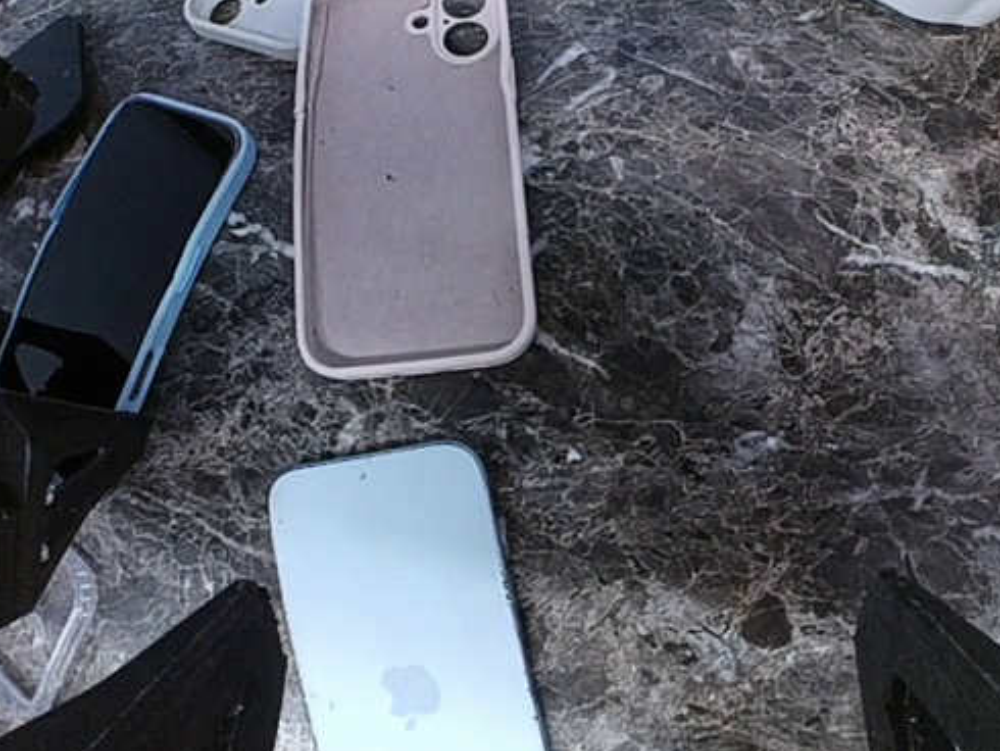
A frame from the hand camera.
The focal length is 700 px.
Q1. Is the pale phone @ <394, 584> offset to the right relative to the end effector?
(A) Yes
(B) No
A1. (B)

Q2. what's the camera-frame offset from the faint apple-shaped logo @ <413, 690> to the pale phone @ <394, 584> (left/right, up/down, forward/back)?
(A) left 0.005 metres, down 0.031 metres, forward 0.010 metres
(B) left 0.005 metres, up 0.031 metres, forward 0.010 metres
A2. (B)

